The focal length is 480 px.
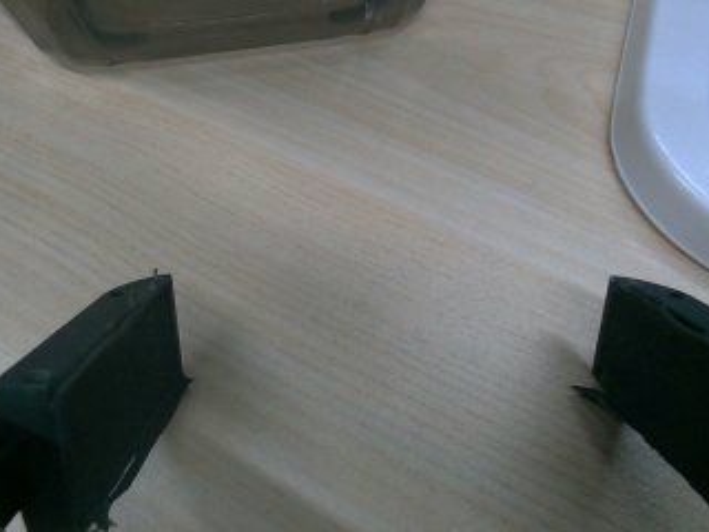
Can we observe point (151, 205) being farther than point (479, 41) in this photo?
No

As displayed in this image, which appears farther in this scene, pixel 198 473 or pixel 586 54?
pixel 586 54

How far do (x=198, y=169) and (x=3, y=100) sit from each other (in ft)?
0.211

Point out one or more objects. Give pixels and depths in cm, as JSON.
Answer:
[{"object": "table", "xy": [320, 222], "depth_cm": 11.8}]

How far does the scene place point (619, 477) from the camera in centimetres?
9.2

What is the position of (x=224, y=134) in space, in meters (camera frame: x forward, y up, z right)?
(0.130, 0.036, -0.035)

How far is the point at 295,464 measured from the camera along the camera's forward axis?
9.2cm

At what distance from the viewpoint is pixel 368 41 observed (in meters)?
0.149

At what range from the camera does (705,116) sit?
0.118 m

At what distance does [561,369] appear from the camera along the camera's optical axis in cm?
10.2

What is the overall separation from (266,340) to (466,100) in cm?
8.8

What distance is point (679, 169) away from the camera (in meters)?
0.111

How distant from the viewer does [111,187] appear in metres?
0.121

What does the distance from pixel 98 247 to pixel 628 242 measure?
12.7cm

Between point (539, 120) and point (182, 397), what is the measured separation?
0.116m

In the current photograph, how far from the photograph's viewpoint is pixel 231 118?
13.3cm

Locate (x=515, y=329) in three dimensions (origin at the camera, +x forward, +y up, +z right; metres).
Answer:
(0.106, -0.014, 0.035)

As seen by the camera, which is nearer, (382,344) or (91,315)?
(91,315)
